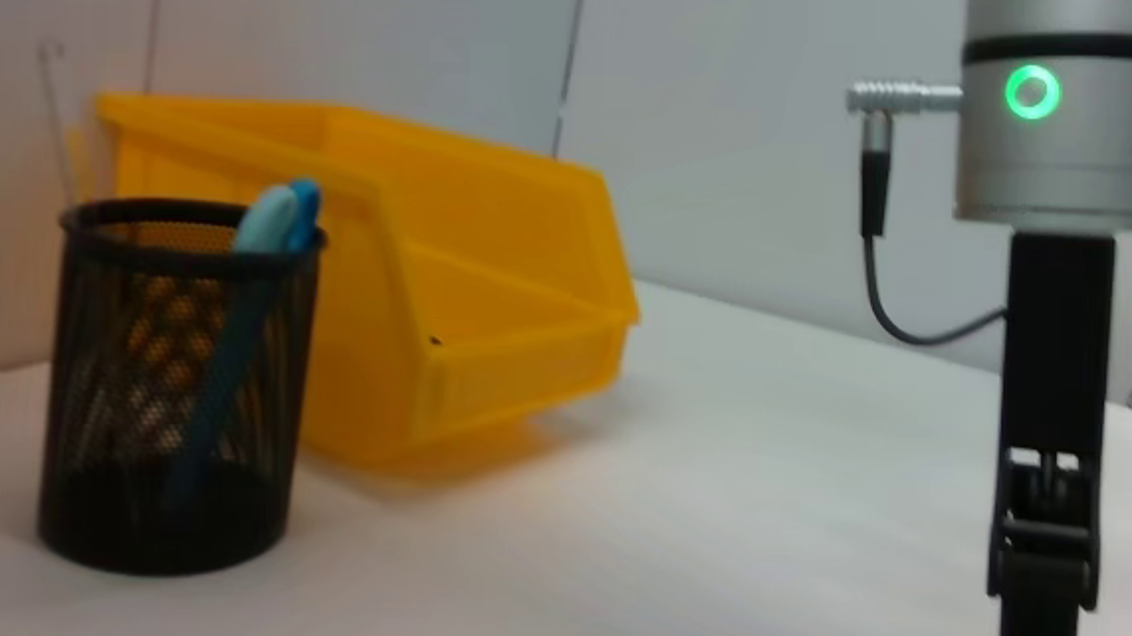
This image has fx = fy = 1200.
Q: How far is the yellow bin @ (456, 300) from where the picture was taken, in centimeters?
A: 59.6
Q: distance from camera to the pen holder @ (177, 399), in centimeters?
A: 37.3
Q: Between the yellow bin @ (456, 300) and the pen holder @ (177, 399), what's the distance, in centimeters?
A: 23.0
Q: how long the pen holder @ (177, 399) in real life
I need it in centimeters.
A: 13.0
